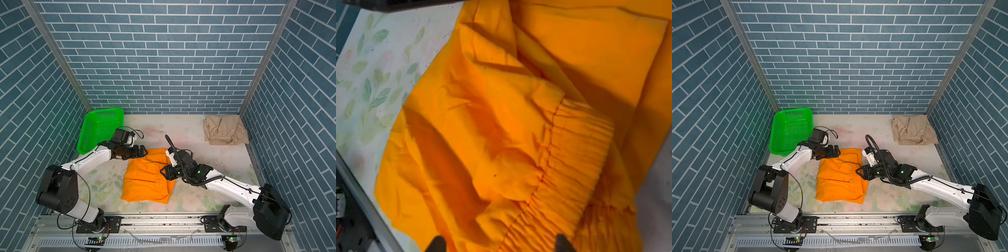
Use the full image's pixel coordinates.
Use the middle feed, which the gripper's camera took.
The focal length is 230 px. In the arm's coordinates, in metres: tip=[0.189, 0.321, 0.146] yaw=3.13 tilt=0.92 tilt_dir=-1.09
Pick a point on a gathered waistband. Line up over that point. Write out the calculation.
Gathered waistband: pixel (563, 171)
Spot straight below the gripper: (492, 245)
Error right in the picture ≈ 0.013 m
Error up in the picture ≈ 0.032 m
Picture right, in the arm's axes = (cos(yaw), sin(yaw)) = (cos(3.13), sin(3.13)) = (-1.000, 0.012)
Picture up, in the arm's axes = (-sin(yaw), cos(yaw)) = (-0.012, -1.000)
Move = error right × picture right + error up × picture up = 0.013 × (-1.000, 0.012) + 0.032 × (-0.012, -1.000) = (-0.013, -0.032) m
New position = tip + move = (0.189, 0.321) + (-0.013, -0.032) = (0.176, 0.289) m
Distance to move = √((-0.013)² + (-0.032)²) = 0.035 m
Already lined up (within 0.02 m)? 0.035 ≥ 0.02, so no
